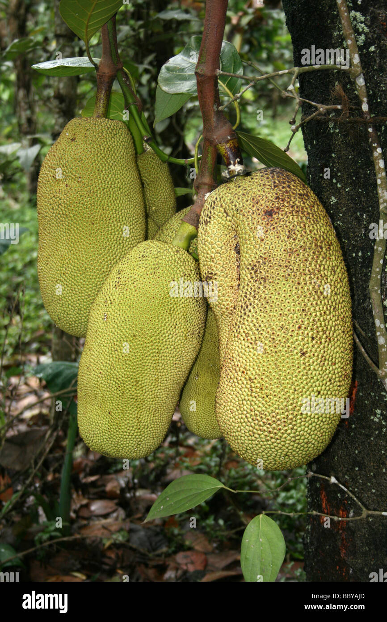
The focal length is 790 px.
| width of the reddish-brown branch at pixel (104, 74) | 2.9 centimeters |
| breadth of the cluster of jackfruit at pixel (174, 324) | 46.0 centimeters |
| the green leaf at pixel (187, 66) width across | 8.3 centimeters |
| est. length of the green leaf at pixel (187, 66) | 12.4 centimeters |
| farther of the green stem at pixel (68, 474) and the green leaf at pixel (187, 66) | The green stem |
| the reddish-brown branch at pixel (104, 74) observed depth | 123.1 centimeters |
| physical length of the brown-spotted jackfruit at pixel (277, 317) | 37.3 centimeters |
